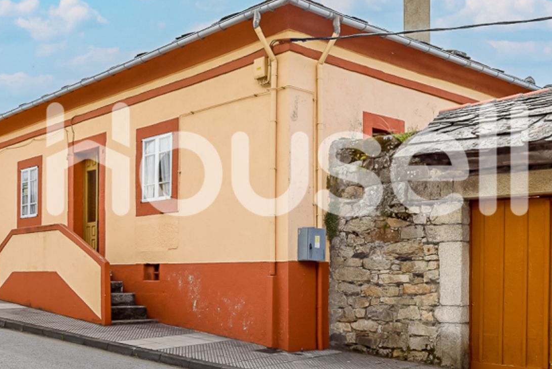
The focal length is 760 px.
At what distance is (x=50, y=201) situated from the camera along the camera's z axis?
16172 millimetres

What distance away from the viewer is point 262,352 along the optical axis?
1014 centimetres

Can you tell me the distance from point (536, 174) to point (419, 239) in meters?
1.73

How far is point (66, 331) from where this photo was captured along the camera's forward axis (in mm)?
11250

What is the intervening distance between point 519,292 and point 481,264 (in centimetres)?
58

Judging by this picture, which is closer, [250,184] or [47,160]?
[250,184]

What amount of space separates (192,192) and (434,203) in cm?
422

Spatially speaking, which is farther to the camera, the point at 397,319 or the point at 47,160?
the point at 47,160

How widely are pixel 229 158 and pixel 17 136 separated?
7.95m

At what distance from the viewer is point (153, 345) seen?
10.4 m

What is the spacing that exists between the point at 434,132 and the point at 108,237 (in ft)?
23.5

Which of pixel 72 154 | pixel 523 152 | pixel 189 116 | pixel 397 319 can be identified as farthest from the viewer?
pixel 72 154

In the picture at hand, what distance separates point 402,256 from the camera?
9.80m

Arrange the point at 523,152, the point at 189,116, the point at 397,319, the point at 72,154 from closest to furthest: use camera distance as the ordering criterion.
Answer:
1. the point at 523,152
2. the point at 397,319
3. the point at 189,116
4. the point at 72,154

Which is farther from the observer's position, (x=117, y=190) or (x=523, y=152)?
(x=117, y=190)

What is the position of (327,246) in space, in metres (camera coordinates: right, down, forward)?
(0.74, 0.88, 10.78)

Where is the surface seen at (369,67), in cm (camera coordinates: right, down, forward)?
(146, -183, 1175)

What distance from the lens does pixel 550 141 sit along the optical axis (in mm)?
7753

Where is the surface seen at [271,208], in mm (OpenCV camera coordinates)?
(-59, 335, 10660)

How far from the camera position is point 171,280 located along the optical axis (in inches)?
492

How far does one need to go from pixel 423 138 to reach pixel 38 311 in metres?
7.89

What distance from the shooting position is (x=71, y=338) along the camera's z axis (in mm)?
11047

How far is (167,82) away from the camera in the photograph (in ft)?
42.0
